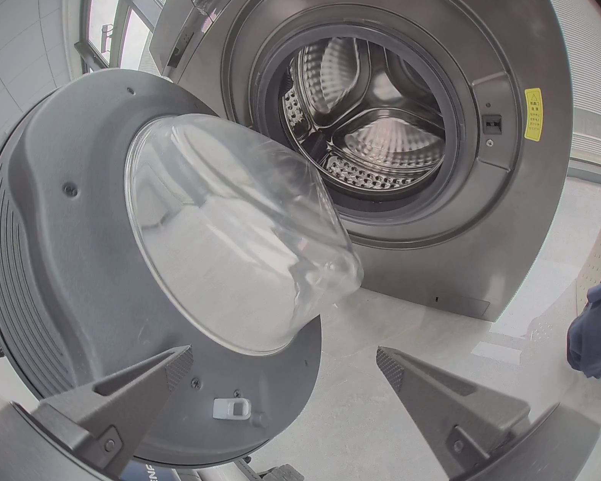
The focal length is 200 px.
<question>The spot at (267,103) is how far from the camera? Use centimetres.</question>
<answer>Approx. 28 cm</answer>
<question>Between the spot at (449,254) and the spot at (431,320), which is further from where the shot was taken?</question>
<answer>The spot at (431,320)</answer>
<question>the spot at (331,334) further from lens than the spot at (334,412)
Write 1 for yes and 0 for no.</question>
<answer>1</answer>
<question>Distance from the spot at (431,320) to the spot at (331,334)? Use centimetres.</question>
<answer>Approx. 28 cm</answer>
<question>What is the depth value of the spot at (292,97)? Use centimetres.</question>
<answer>Approx. 50 cm</answer>
<question>the depth at the spot at (372,340)? Use centimetres.</question>
<answer>Approx. 49 cm</answer>
